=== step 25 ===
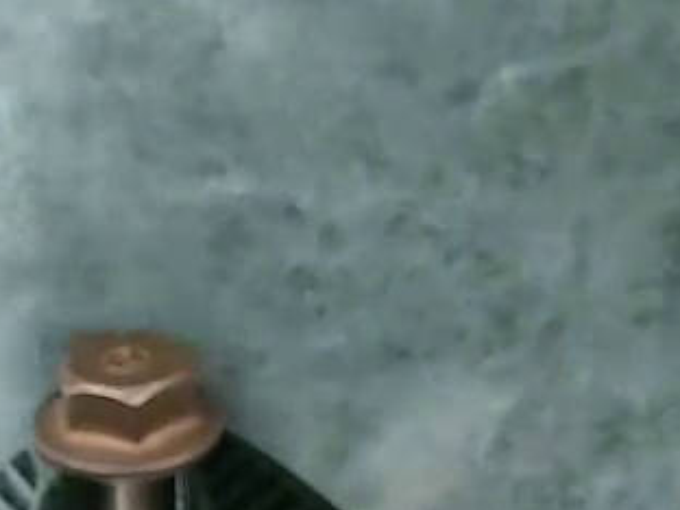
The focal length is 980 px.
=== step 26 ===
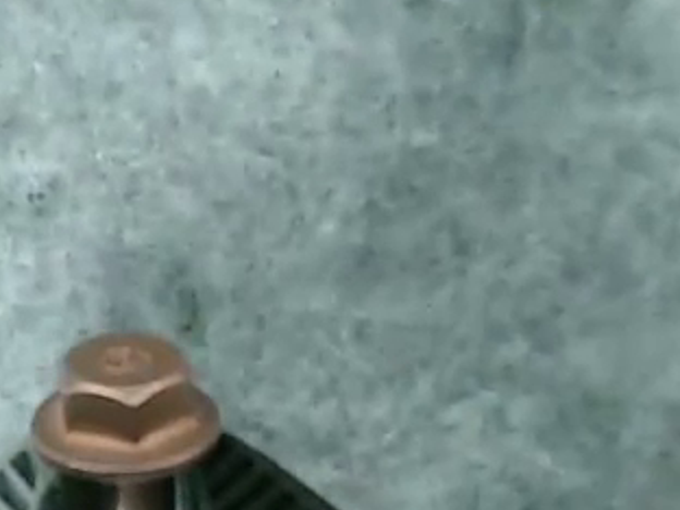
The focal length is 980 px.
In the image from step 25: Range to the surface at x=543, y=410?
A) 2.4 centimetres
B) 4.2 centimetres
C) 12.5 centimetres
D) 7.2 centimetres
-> C)
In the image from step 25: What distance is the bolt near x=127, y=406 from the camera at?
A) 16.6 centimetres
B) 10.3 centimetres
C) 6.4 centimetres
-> B)
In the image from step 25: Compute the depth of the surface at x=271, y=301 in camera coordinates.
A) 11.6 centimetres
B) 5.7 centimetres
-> A)
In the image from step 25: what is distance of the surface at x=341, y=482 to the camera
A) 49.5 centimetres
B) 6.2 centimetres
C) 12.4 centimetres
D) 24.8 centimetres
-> C)
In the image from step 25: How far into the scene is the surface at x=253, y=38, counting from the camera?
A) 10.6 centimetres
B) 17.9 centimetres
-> A)
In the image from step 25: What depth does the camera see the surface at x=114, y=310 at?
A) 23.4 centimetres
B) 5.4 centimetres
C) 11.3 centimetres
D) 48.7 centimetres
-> C)
